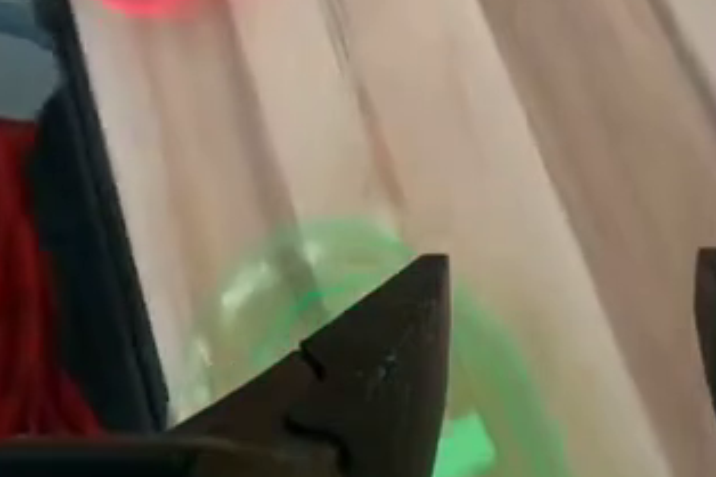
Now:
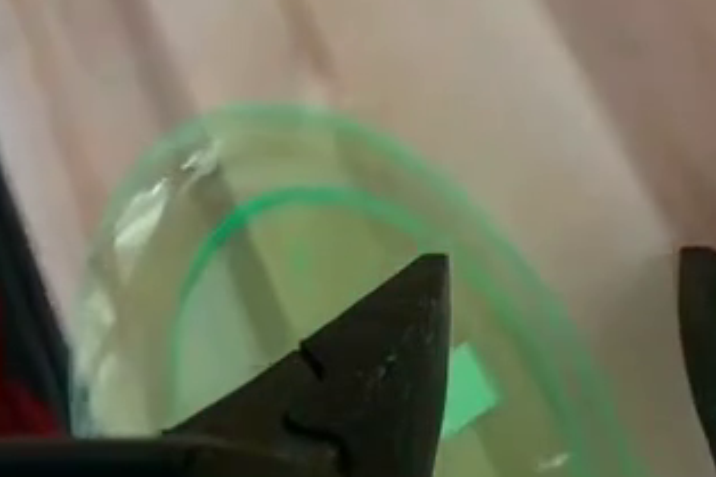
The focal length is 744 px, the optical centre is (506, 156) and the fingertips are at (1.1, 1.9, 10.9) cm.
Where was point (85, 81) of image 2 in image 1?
[207, 170]
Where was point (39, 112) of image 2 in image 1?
[163, 186]
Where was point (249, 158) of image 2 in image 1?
[334, 260]
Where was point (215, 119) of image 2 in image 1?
[310, 222]
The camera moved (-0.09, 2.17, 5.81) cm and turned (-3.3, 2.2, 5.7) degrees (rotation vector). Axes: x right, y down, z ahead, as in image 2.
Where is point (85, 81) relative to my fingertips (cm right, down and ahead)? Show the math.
Same point in image 1: (207, 170)
Lens distortion: small
Corrected for the turn = (207, 170) rotated by (3.3, -2.2, -5.7) degrees = (174, 159)
Parallax in x = 174 - 85 = 89 px
Pixels from centre = 174 - 506 = -332 px
Depth = (focal length * move right - pixels from centre * move ahead) / parallax = (744 * (-0.09) - (-332) * 5.81) / 89 = (-66.96 - (-1928.92)) / 89 = 1861.96 / 89 = 20.9 cm
Right of the camera ≈ -12.0 cm
Down from the camera ≈ -2.1 cm
From the fingertips = (right, down, depth) - fingertips = (-12.0, -2.1, 20.9) - (1.1, 1.9, 10.9) = (-13.1, -4.0, 10.0) cm
Between the fingers? no
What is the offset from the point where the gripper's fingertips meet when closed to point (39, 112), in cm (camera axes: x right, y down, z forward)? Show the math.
Same point in image 1: (163, 186)
Lens distortion: small
Corrected for the turn = (163, 186) rotated by (3.3, -2.2, -5.7) degrees = (131, 179)
Parallax in x = 131 - 39 = 92 px
Pixels from centre = 131 - 506 = -375 px
Depth = (focal length * move right - pixels from centre * move ahead) / parallax = (744 * (-0.09) - (-375) * 5.81) / 92 = (-66.96 - (-2178.75)) / 92 = 2111.79 / 92 = 23.0 cm
Right of the camera = (x - centre x) * depth / focal length = (39 - 506) * 23.0 / 744 = -14.4 cm
Down from the camera = (y - centre y) * depth / focal length = (112 - 156) * 23.0 / 744 = -1.4 cm
From the fingertips = (right, down, depth) - fingertips = (-14.4, -1.4, 23.0) - (1.1, 1.9, 10.9) = (-15.5, -3.3, 12.1) cm
Between the fingers? no
